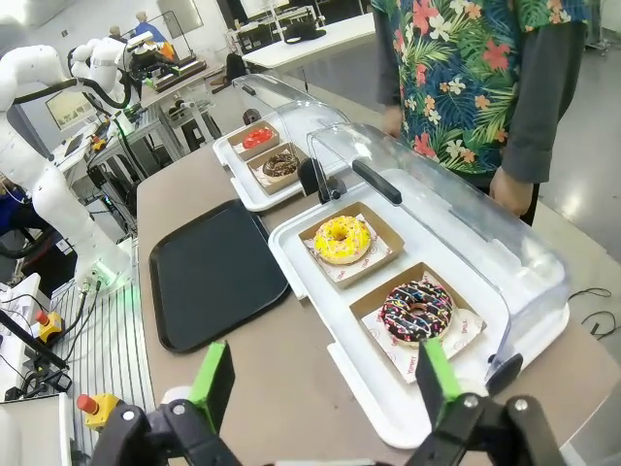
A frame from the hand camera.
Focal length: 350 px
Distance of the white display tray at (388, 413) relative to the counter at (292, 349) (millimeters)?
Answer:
Roughly 172 mm
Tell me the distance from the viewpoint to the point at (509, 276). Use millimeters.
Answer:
Roughly 291 mm
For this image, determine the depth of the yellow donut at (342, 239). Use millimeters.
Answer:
Roughly 589 mm
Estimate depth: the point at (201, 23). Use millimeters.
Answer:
Roughly 4409 mm
